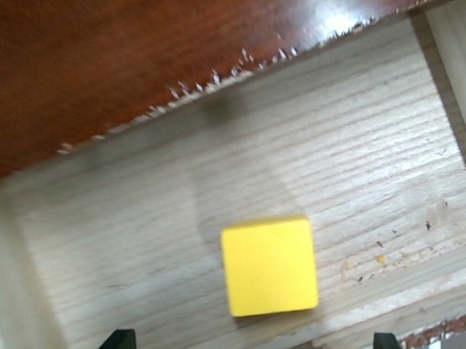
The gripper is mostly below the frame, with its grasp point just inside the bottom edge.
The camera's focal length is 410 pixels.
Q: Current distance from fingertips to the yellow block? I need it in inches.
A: about 2.4 inches
